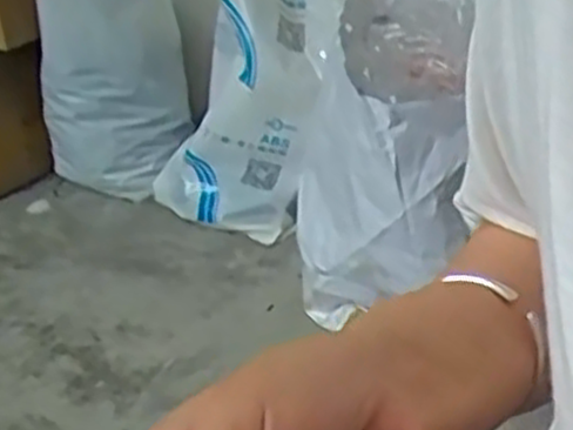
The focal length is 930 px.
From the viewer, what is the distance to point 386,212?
4.240 feet

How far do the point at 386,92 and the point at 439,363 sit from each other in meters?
1.012

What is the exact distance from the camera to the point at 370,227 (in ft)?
4.354

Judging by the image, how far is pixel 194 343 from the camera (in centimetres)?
156.1

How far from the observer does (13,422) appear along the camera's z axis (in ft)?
4.681

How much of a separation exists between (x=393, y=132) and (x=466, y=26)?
1.087 feet

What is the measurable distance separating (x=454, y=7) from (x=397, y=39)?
0.340 ft

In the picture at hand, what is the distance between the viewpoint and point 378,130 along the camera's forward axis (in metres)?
1.203

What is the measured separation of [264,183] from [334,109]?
453mm

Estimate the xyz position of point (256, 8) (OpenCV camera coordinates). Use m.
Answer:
(-0.054, -0.372, 1.688)

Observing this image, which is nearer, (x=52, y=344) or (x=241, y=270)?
(x=52, y=344)

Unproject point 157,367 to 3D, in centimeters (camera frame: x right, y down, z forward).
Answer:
(-20.7, 24.5, 150.9)

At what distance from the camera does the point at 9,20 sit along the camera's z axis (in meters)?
1.654

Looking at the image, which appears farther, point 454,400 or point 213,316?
point 213,316

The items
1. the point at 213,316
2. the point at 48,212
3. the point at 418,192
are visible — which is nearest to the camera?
the point at 418,192

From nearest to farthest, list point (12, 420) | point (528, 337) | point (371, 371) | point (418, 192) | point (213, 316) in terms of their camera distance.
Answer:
point (371, 371) < point (528, 337) < point (418, 192) < point (12, 420) < point (213, 316)

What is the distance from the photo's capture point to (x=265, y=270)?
5.600 feet

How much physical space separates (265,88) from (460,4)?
0.426 metres

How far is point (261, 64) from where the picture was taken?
1.710 m

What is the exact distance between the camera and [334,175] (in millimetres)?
1411

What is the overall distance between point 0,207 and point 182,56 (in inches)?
17.97

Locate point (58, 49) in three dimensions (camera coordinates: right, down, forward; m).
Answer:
(-0.399, -0.288, 1.644)
